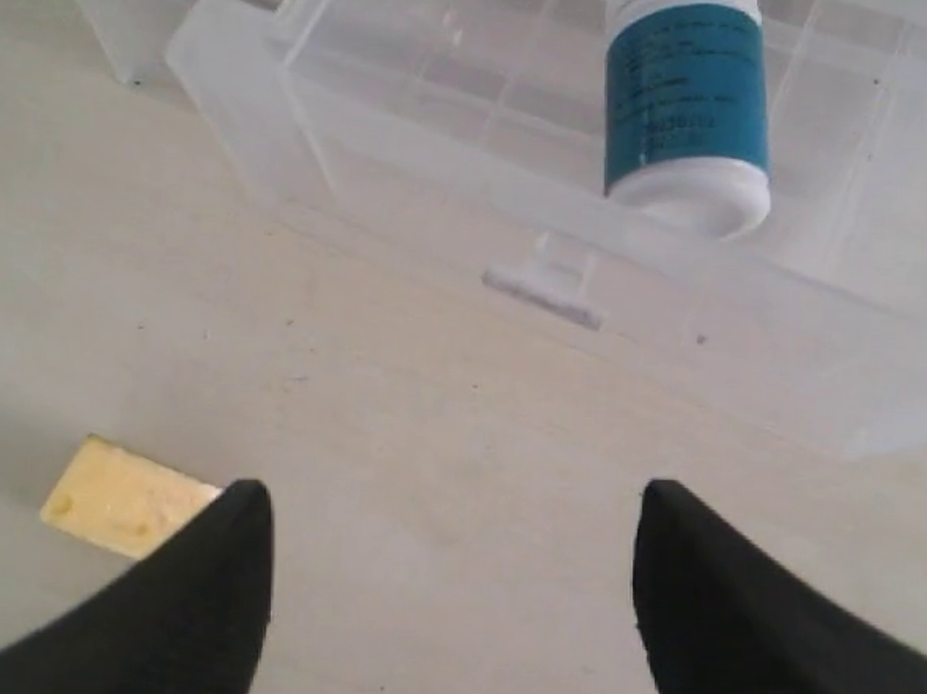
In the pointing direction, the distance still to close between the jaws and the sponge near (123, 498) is 15 cm.
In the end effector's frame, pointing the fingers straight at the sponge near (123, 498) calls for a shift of 12 cm left and 9 cm down.
